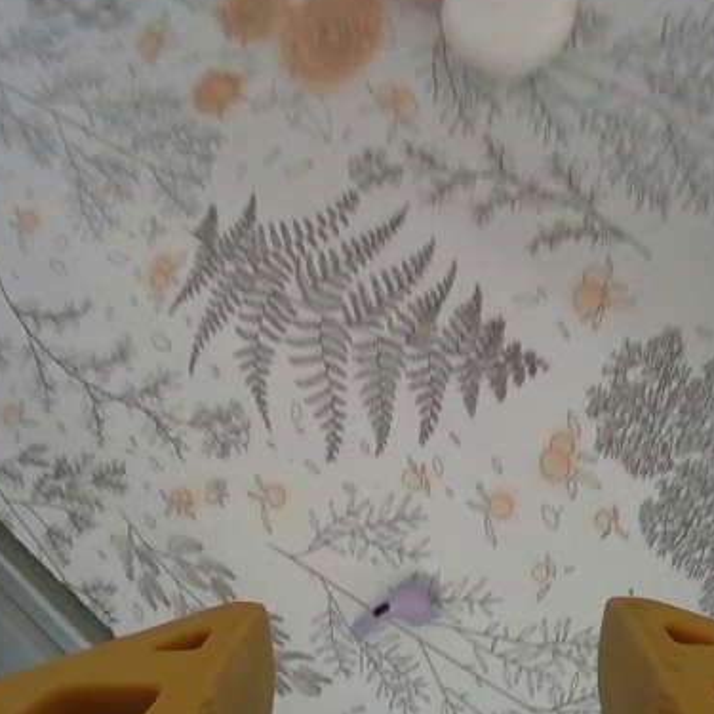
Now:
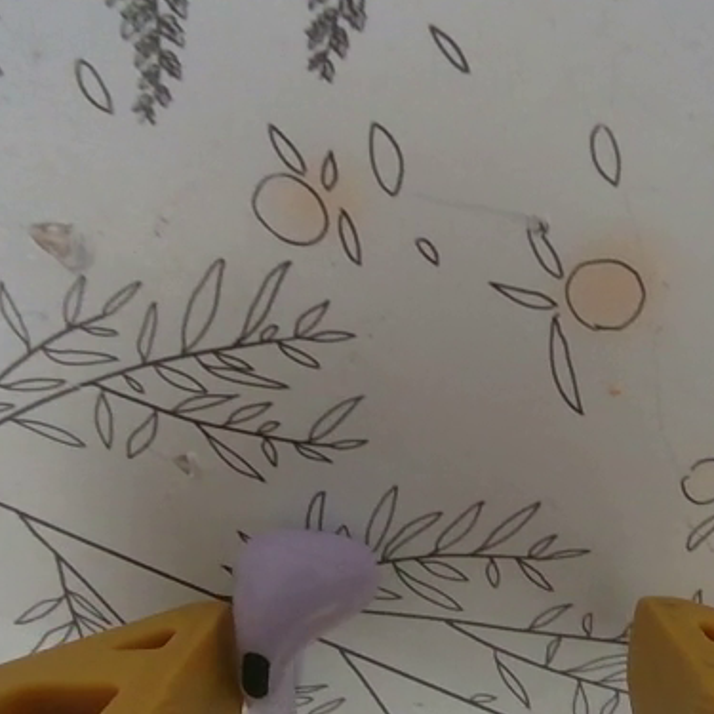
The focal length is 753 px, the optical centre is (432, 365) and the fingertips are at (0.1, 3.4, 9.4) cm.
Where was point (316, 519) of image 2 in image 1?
[413, 583]
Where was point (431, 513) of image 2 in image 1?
[450, 581]
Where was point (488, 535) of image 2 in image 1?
[469, 592]
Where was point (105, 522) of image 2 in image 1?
[347, 582]
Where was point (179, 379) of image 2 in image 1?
[376, 531]
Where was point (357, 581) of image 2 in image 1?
[426, 609]
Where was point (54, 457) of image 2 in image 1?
[335, 557]
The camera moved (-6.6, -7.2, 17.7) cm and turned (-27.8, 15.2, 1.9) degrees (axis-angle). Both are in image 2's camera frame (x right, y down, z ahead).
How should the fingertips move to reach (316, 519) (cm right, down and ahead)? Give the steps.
Match in image 1: (413, 583)
Lens distortion: small
Without the rotation = (413, 583) rotated by (27.8, -15.2, -1.9) degrees = (207, 213)
Shift in y = 213 - 519 = -306 px
Pixels from centre = 213 - 365 = -152 px
Depth = (focal length · move down - pixels from centre · move ahead) / shift = (753 · (-7.2) - (-152) · 17.7) / (-306) = (-5421.6 - (-2690.4)) / (-306) = -2731.2 / (-306) = 8.9 cm
Right of the camera = (x - centre x) · depth / focal length = (316 - 432) · 8.9 / 753 = -1.4 cm
Down from the camera = (y - centre y) · depth / focal length = (519 - 365) · 8.9 / 753 = 1.8 cm
From the fingertips = (right, down, depth) - fingertips = (-1.4, 1.8, 8.9) - (0.1, 3.4, 9.4) = (-1.5, -1.6, -0.5) cm
Between the fingers? maybe
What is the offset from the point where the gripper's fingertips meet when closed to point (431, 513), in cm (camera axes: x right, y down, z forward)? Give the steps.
Match in image 1: (450, 581)
Lens distortion: small
Without the rotation = (450, 581) rotated by (27.8, -15.2, -1.9) degrees = (245, 209)
Shift in y = 209 - 513 = -304 px
Pixels from centre = 209 - 365 = -156 px
Depth = (focal length · move down - pixels from centre · move ahead) / shift = (753 · (-7.2) - (-156) · 17.7) / (-304) = (-5421.6 - (-2761.2)) / (-304) = -2660.4 / (-304) = 8.8 cm
Right of the camera = (x - centre x) · depth / focal length = (431 - 432) · 8.8 / 753 = 0.0 cm
Down from the camera = (y - centre y) · depth / focal length = (513 - 365) · 8.8 / 753 = 1.7 cm
From the fingertips = (right, down, depth) - fingertips = (0.0, 1.7, 8.8) - (0.1, 3.4, 9.4) = (-0.1, -1.7, -0.6) cm
Between the fingers? maybe
